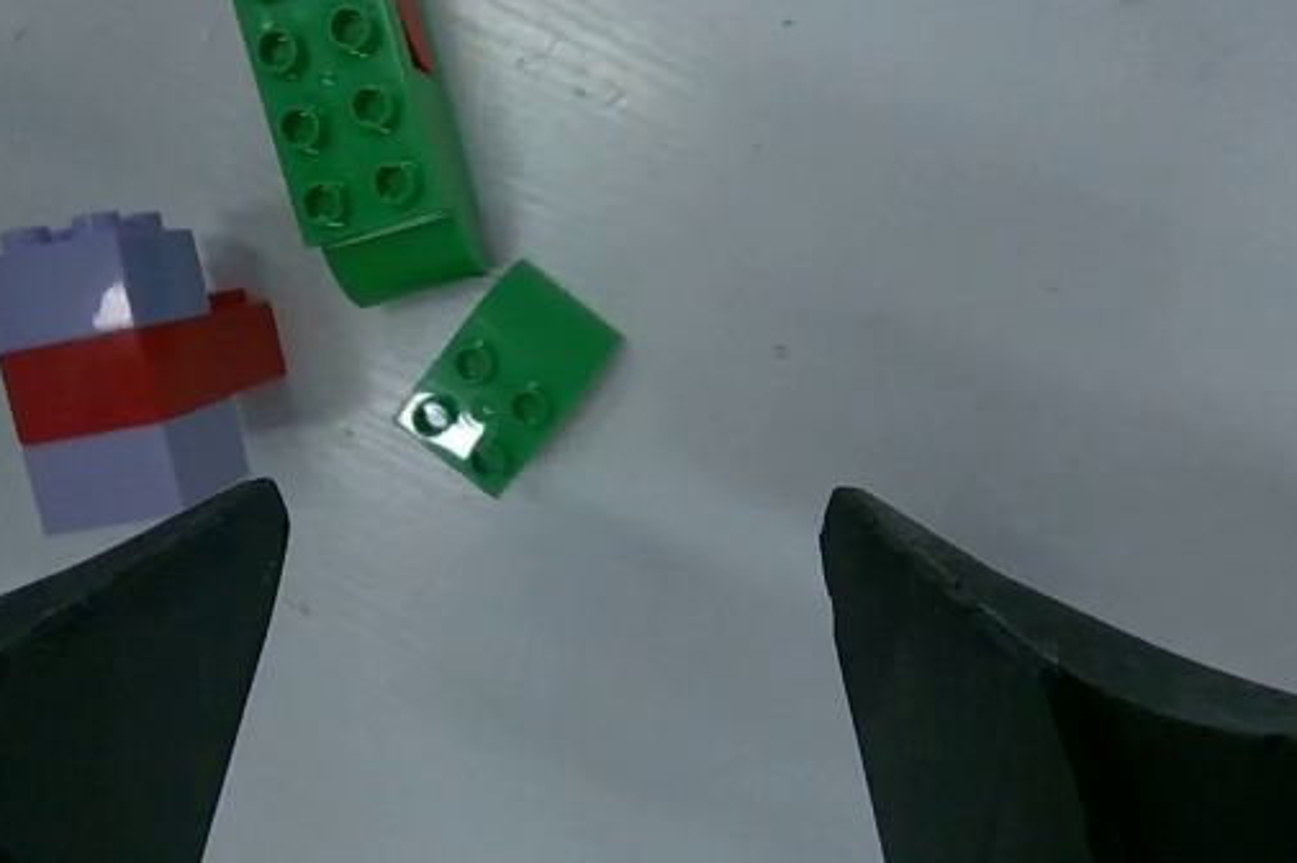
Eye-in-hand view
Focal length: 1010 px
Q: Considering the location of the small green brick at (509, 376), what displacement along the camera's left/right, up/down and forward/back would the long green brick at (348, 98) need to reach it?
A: Right by 1.2 inches, then down by 2.2 inches, then forward by 1.0 inches
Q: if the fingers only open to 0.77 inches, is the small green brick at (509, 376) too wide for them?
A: Yes
